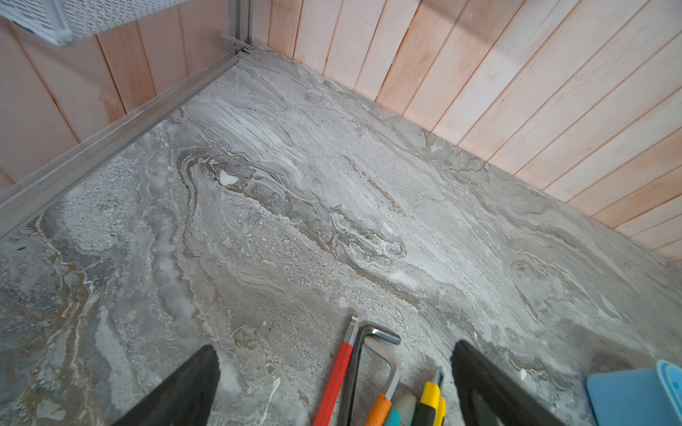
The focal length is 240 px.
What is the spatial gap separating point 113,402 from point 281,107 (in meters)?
0.359

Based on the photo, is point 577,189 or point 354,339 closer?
point 354,339

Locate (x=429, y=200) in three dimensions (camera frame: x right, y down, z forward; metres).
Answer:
(0.148, -0.027, 0.371)

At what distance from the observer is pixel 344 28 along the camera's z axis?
438 mm

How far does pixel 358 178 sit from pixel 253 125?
0.533 ft

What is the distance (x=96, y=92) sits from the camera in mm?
285

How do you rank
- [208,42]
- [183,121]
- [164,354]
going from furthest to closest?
[208,42] > [183,121] > [164,354]

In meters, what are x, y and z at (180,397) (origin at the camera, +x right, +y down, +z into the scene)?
(-0.046, 0.050, 0.071)

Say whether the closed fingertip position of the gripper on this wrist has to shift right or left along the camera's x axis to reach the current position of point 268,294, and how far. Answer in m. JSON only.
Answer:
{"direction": "left", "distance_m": 0.061}

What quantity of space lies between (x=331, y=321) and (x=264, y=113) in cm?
28.9

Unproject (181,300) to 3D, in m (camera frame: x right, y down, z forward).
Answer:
(-0.128, 0.063, 0.199)

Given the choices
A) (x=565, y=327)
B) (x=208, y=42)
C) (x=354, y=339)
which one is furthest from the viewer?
(x=208, y=42)

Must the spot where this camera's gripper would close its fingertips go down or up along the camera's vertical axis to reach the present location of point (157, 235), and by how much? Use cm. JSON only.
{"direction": "up", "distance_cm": 3.7}

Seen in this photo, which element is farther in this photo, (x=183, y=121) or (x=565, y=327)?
(x=565, y=327)

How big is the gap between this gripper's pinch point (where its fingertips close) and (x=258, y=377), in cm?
13.0

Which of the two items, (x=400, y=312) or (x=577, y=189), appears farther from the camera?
(x=577, y=189)

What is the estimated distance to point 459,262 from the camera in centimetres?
32.2

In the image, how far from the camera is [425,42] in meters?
0.422

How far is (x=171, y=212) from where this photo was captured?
0.235m

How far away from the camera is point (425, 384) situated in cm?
21.1

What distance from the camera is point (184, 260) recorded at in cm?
21.6

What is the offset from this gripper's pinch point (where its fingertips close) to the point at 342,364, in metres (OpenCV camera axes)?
(0.007, 0.065, 0.110)

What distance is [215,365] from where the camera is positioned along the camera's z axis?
0.302 ft

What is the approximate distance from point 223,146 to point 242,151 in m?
0.023

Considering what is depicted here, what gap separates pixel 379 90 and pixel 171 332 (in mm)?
501

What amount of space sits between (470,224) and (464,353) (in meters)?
0.333

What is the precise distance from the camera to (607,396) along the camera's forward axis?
260 millimetres
